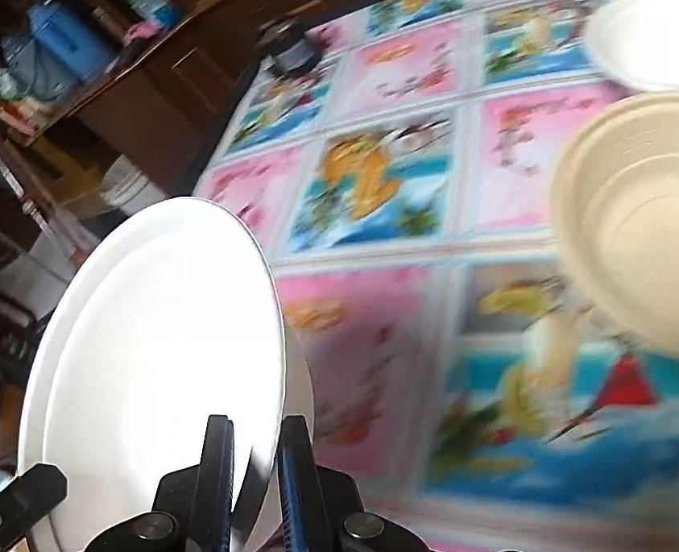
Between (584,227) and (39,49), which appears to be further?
(39,49)

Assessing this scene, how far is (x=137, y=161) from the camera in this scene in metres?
1.697

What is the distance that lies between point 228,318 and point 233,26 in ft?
4.551

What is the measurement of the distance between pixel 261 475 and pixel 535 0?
46.8 centimetres

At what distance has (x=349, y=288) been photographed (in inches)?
12.28

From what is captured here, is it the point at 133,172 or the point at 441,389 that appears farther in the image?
the point at 133,172

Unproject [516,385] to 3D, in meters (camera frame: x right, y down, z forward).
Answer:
(0.086, 0.050, 0.222)

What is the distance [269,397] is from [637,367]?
17.7 centimetres

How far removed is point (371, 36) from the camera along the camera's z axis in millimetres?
506

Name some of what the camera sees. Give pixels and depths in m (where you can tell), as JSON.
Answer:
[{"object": "white plate", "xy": [152, 367], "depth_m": 0.179}, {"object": "small white bowl", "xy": [675, 40]}]

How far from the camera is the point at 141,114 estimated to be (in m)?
1.468

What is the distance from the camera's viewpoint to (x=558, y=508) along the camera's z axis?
0.179 meters

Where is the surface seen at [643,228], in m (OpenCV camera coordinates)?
(0.163, -0.028, 0.229)

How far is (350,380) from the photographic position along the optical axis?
0.894 feet

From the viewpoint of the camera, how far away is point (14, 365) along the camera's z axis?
954 millimetres

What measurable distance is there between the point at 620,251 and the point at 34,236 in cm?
371.7

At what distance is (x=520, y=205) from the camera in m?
0.280

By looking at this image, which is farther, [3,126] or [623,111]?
[3,126]
